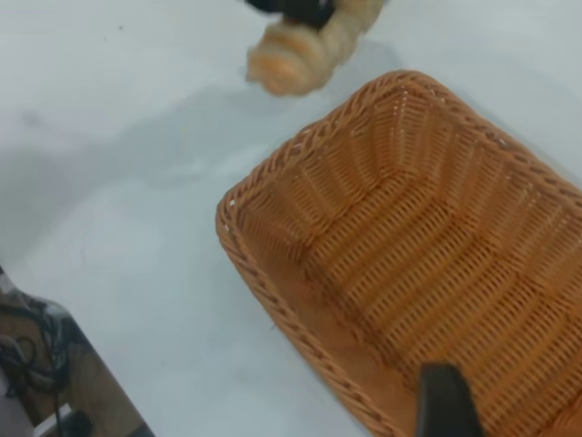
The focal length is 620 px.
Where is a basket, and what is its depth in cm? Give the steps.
Position in the image: (227, 219)
Edges: (343, 404), (575, 187)
Span in the image = sqrt((575 - 343)^2 + (404 - 187)^2) = 318 px
True span: about 20.9 cm
Distance from the camera = focal length * true span / span in the image = 620 * 20.9 / 318 = 40.7 cm
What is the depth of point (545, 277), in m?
0.456
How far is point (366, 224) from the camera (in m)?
0.500
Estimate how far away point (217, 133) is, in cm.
57.2
